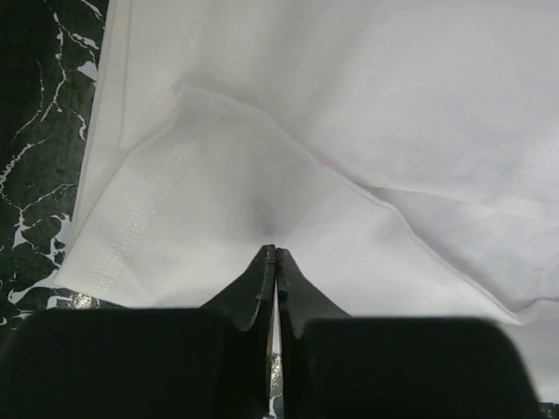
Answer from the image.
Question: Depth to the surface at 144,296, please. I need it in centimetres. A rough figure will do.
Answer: 16cm

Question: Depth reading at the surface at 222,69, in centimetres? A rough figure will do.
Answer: 13cm

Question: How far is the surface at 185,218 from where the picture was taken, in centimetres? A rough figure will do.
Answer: 15cm

